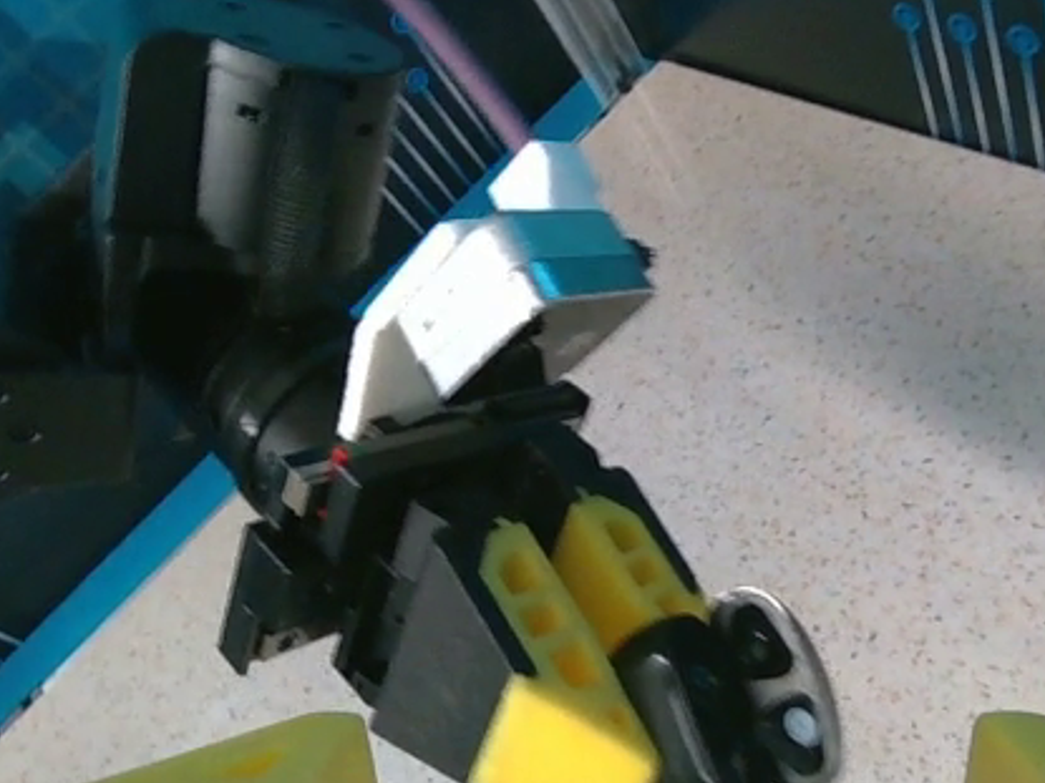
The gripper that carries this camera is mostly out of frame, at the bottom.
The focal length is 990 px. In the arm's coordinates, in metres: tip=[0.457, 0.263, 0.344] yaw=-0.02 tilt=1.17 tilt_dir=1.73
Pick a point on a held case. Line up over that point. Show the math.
Held case: pixel (731, 728)
Where the gripper would land: below the picture
Error right in the picture ~ -0.033 m
Error up in the picture ~ 0.044 m
Picture right, in the arm's axes = (cos(yaw), sin(yaw)) = (cos(-0.02), sin(-0.02)) = (1.000, -0.020)
Picture up, in the arm's axes = (-sin(yaw), cos(yaw)) = (0.020, 1.000)
Move = error right * picture right + error up * picture up = -0.033 * (1.000, -0.020) + 0.044 * (0.020, 1.000) = (-0.032, 0.045) m
Target = tip + move = (0.457, 0.263) + (-0.032, 0.045) = (0.425, 0.308) m
Length of the move = sqrt((-0.032)**2 + 0.045**2) = 0.055 m
Lined up to begin with (within 0.02 m)? 0.055 >= 0.02, so no
